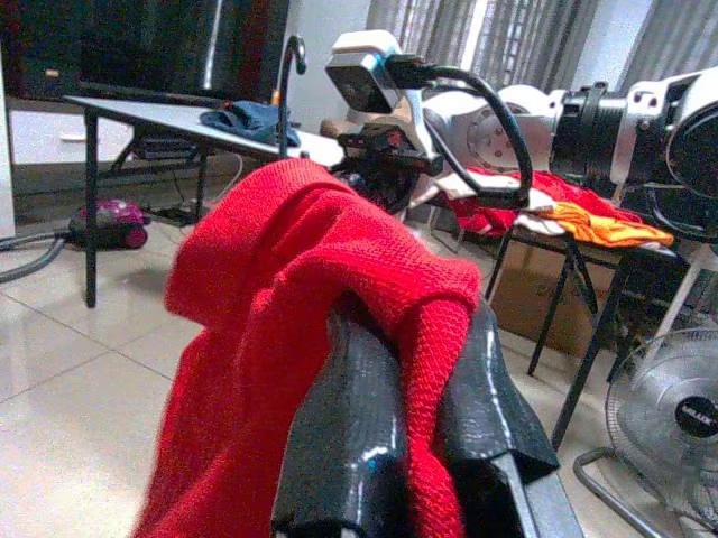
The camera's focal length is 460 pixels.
Pixel (546,209) has a depth from the camera of 1008 mm.
The distance from the camera to pixel (574,393) is 1114 mm.
distance from pixel (647,246) to pixel (24,418) is roughly 1422 mm
Pixel (412,66) lies at a distance from pixel (546,209) of about 812 mm.
In the real scene, pixel (699,371) and pixel (591,198) are separated by 492 mm, point to point.
Of pixel (591,198) and pixel (412,66), the one farther from the camera is pixel (591,198).
